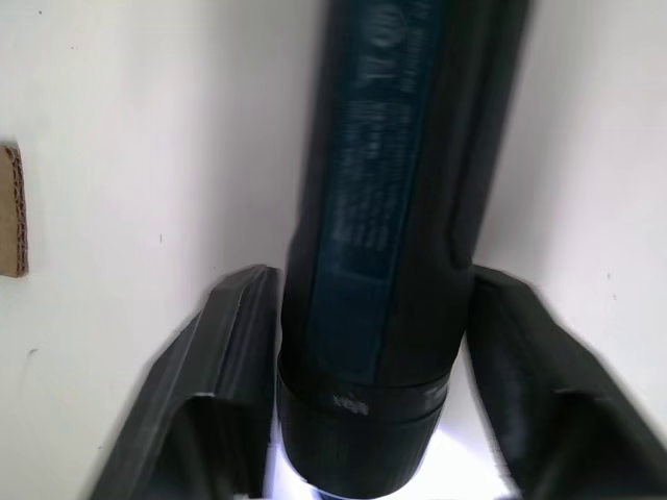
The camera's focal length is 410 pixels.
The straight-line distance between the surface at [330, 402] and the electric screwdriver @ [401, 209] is 4 cm.
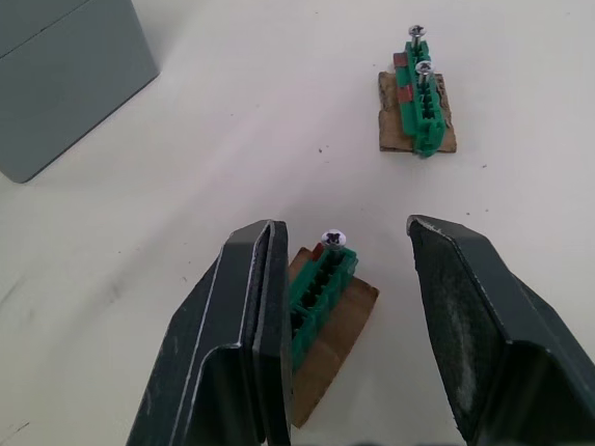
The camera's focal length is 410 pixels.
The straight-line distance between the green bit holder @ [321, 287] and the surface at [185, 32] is 13 cm.
